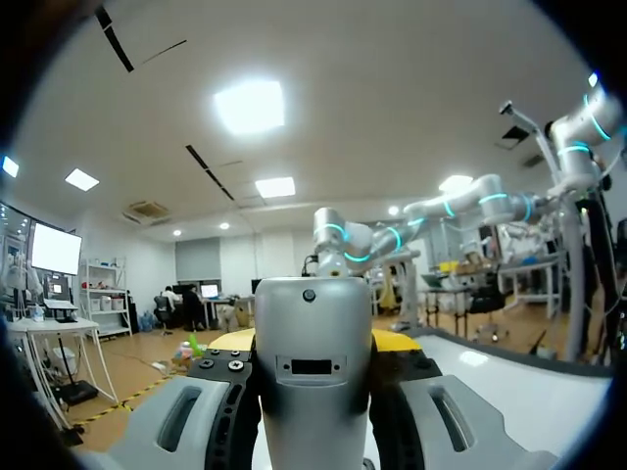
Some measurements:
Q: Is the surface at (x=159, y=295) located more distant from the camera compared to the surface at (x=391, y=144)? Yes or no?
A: yes
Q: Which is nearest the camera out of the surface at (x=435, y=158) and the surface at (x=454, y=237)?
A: It's the surface at (x=435, y=158).
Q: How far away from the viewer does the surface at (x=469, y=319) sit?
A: About 2.55 meters from the camera.
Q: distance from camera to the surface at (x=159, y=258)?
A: It's about 4.42 meters away.
